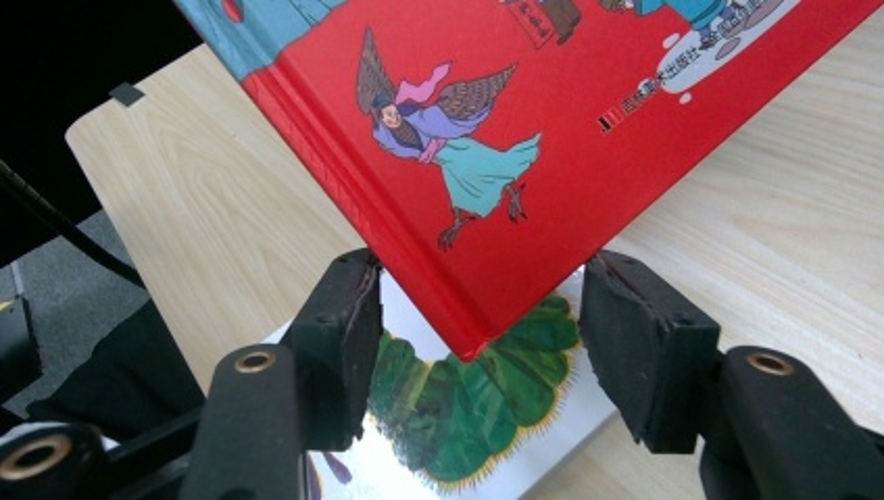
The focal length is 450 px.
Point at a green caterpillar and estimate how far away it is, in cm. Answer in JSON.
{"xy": [455, 411], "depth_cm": 18.0}
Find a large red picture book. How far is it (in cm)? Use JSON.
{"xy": [493, 121], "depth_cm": 8.6}
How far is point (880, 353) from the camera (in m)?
0.17
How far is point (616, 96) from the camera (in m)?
0.09
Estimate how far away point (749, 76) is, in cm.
9.3
